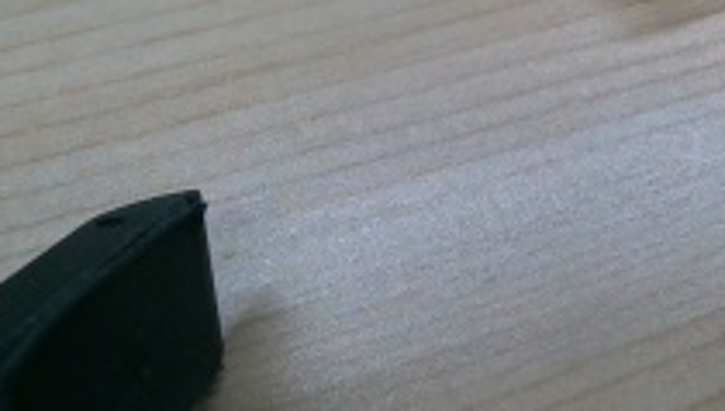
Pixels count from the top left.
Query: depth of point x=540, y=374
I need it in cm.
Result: 9.5 cm.
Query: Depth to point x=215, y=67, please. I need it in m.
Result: 0.123 m.
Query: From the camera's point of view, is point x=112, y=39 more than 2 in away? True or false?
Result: True.
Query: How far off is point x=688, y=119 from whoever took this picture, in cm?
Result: 10.6 cm.
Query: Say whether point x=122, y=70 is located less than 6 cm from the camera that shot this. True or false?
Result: False.
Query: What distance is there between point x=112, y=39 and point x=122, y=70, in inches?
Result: 0.3 in.
